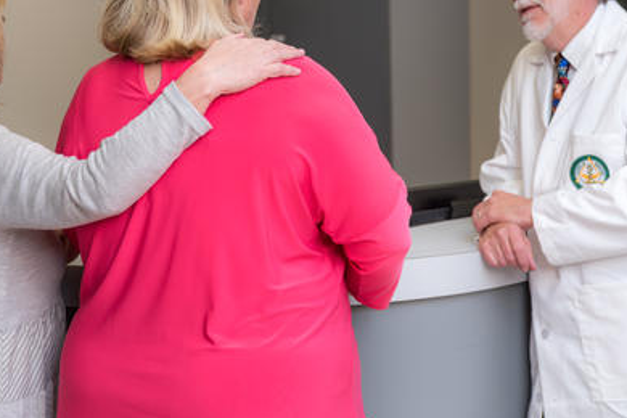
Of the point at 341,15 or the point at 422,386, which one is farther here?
the point at 341,15

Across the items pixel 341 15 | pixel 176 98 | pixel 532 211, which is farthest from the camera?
pixel 341 15

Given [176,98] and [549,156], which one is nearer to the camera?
[176,98]

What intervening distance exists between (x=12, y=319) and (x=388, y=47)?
10.9 ft

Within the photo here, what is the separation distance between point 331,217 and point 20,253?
1.70ft

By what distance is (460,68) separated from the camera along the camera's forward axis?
5267 mm

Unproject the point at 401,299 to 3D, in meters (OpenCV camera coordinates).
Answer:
(0.17, 0.17, 2.10)

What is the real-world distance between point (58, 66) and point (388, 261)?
2640 mm

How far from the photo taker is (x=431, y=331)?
85.1 inches

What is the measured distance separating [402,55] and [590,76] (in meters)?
2.67

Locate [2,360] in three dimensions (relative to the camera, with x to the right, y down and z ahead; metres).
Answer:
(-0.48, 0.23, 1.71)

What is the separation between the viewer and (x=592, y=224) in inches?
82.5

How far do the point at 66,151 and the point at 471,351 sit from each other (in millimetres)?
963

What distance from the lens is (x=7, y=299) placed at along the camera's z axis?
1.71 m

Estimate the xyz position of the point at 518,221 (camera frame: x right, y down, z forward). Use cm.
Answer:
(40, 2, 214)

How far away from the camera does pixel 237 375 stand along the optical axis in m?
1.50

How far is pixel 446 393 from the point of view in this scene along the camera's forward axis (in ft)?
7.18

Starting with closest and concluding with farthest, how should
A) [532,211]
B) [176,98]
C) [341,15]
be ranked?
[176,98], [532,211], [341,15]

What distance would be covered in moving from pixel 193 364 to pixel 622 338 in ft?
3.35

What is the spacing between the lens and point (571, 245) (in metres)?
2.11

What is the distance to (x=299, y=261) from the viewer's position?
154 cm

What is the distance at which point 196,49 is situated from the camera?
150cm

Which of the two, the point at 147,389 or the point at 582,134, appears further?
the point at 582,134
